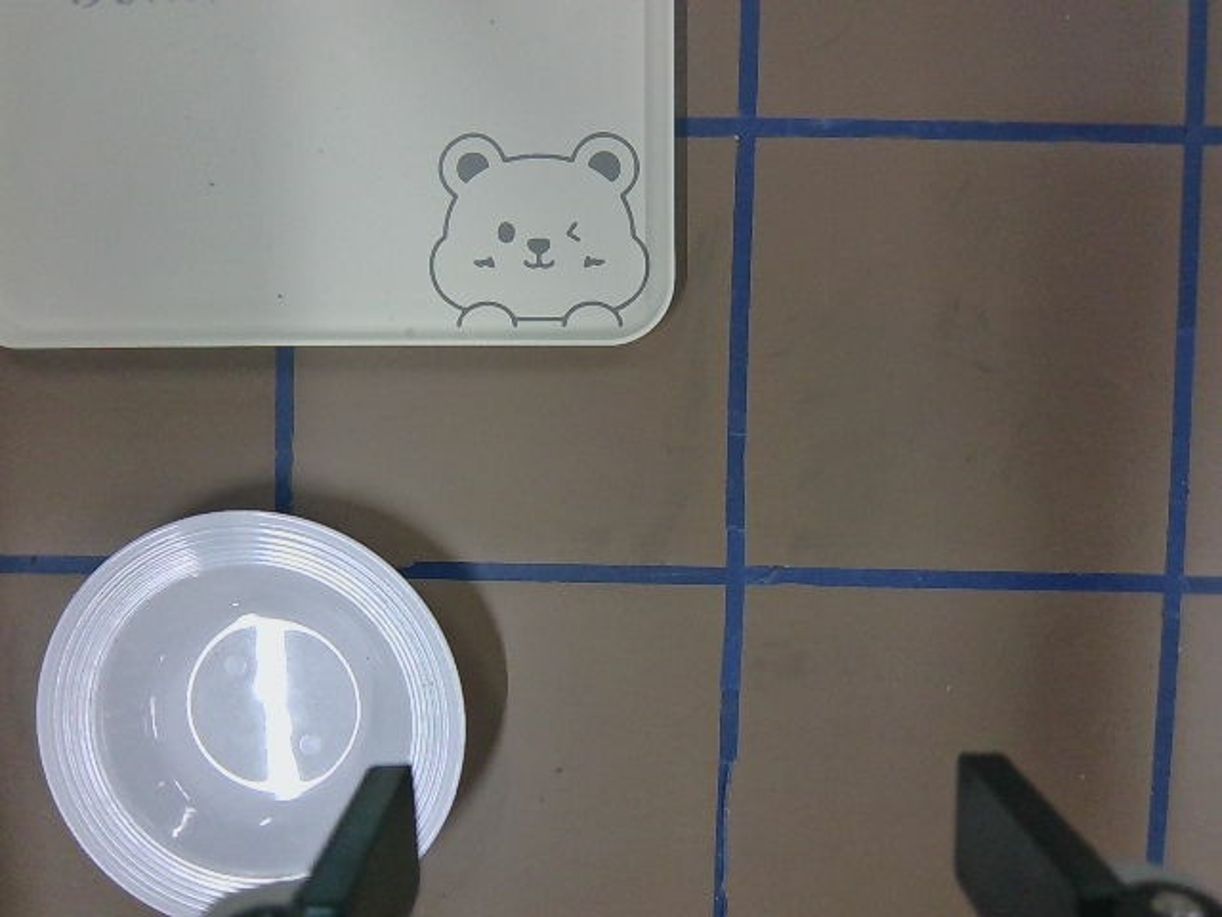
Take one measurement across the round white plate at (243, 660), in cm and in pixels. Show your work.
Actual span ≈ 22.0 cm
Opposite edges: (43, 758), (446, 645)
Span in the image = √((446 - 43)² + (758 - 645)²) = 419 px
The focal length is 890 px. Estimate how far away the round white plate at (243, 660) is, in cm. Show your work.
Depth = focal length × actual span / span in the image = 890 × 22.0 / 419 = 46.7 cm
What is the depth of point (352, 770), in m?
0.481
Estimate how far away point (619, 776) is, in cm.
48.7
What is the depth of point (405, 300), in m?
0.472
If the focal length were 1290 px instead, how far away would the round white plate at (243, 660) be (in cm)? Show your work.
Depth = focal length × actual span / span in the image = 1290 × 22.0 / 419 = 67.7 cm
